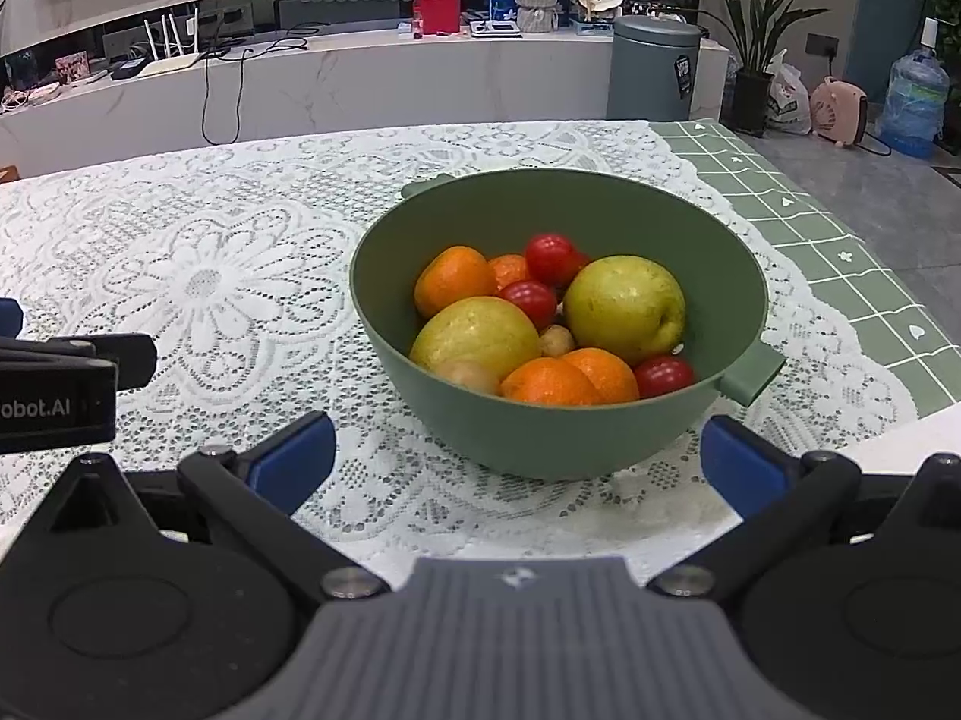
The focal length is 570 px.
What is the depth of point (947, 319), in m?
1.044
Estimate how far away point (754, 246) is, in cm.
43.8
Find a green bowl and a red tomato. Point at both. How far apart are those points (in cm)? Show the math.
Green bowl: pixel (492, 212), depth: about 34.4 cm
Red tomato: pixel (534, 297), depth: about 30.5 cm
Offset across the image: about 5.6 cm
Depth offset = 34.4 - 30.5 = 3.9 cm
Distance = sqrt(offset across the image^2 + depth offset^2) = sqrt(5.6^2 + 3.9^2) = 6.8 cm
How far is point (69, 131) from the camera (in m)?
1.392
